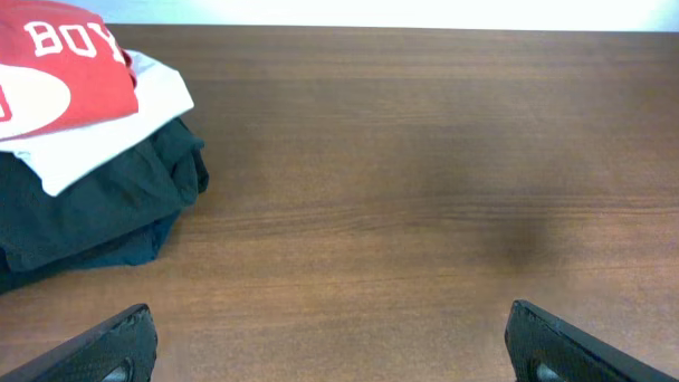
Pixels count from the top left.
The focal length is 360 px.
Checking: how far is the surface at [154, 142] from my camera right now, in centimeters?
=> Around 33.3 centimeters.
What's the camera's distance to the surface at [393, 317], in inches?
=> 14.8 inches, roughly.
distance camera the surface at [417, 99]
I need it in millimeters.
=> 570 millimeters, roughly.
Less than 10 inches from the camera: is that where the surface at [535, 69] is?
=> no
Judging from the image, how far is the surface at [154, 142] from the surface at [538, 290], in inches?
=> It comes to 17.1 inches.
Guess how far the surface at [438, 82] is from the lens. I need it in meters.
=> Looks like 0.599 meters.
